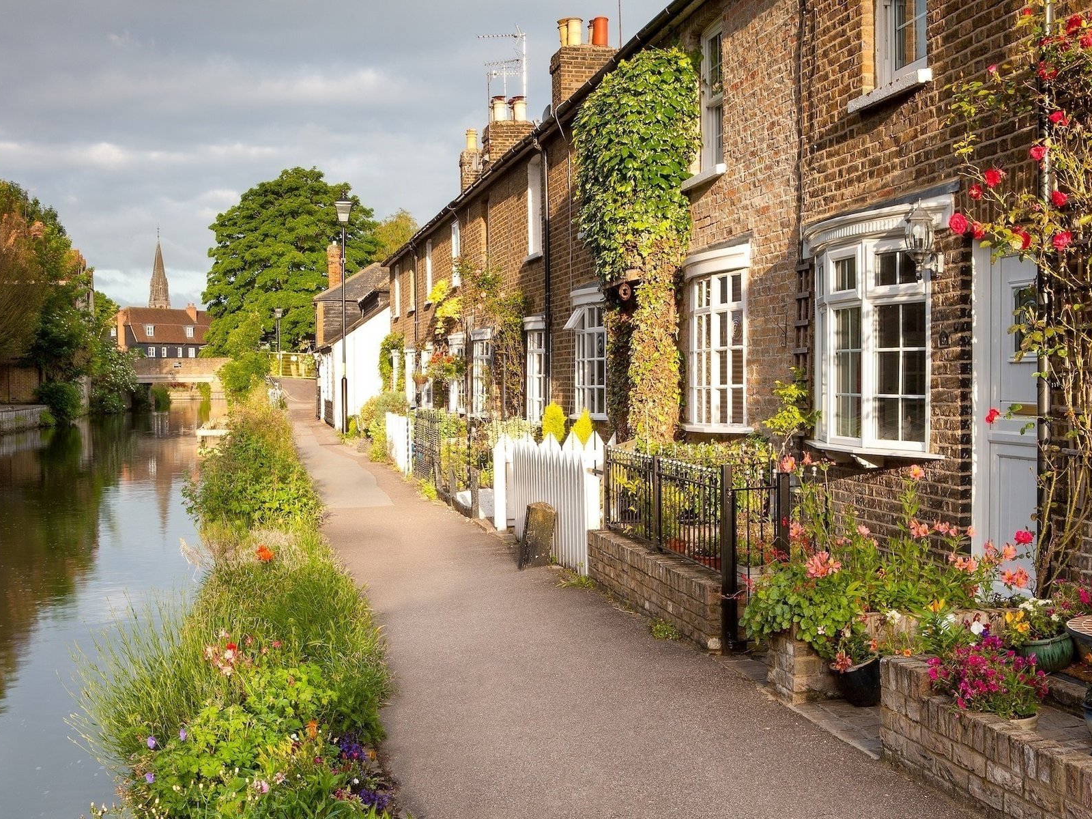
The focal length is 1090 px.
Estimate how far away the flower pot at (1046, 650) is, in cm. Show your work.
Endpoints: (1020, 653), (1073, 642)
Actual size ≈ 28.7 cm
Apparent size = sqrt((1073 - 1020)^2 + (653 - 642)^2) = 54 px
Depth = focal length * actual size / apparent size = 1090 * 28.7 / 54 = 579.3 cm
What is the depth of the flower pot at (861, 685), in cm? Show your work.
Endpoints: (873, 658), (872, 706)
Actual size ≈ 29.4 cm
Apparent size = sqrt((873 - 872)^2 + (706 - 658)^2) = 48 px
Depth = focal length * actual size / apparent size = 1090 * 29.4 / 48 = 667.6 cm
